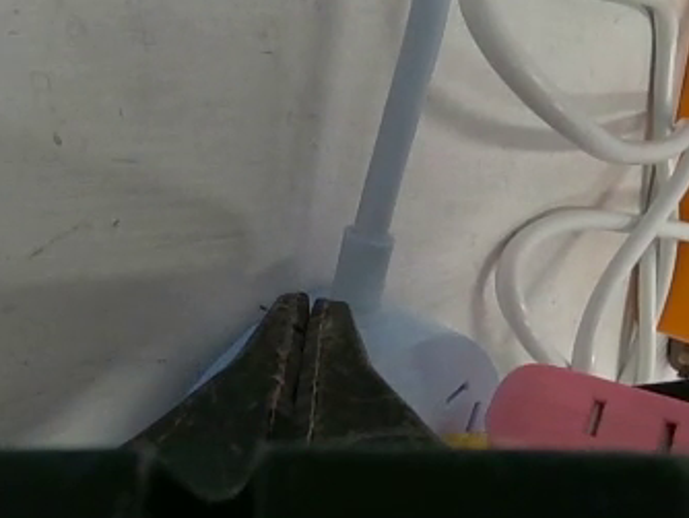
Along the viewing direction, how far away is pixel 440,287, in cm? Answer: Depth: 22.2 cm.
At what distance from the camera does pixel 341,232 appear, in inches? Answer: I'd say 7.1 in.
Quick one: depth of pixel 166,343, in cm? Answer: About 15.1 cm.
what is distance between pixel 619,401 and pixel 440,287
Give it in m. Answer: Looks like 0.079 m.
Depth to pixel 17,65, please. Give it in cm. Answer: Somewhere near 11.2 cm.
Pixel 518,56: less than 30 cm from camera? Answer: Yep.
